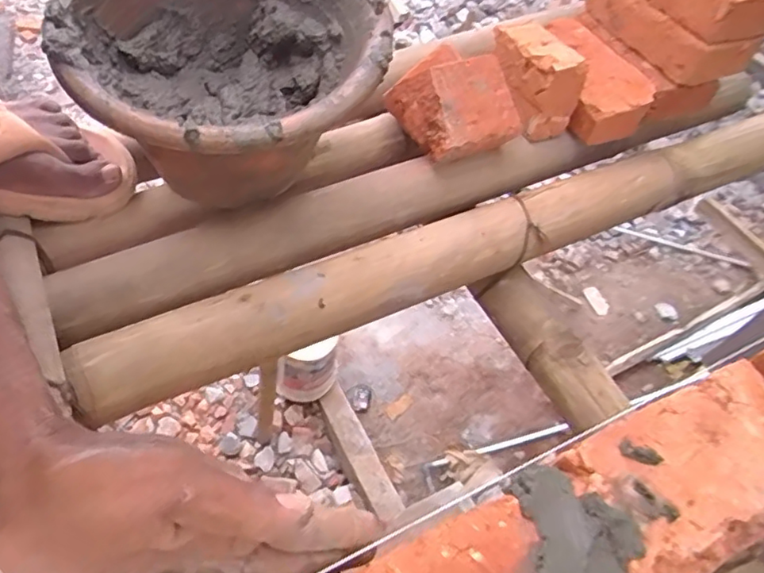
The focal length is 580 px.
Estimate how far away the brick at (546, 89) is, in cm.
58.8
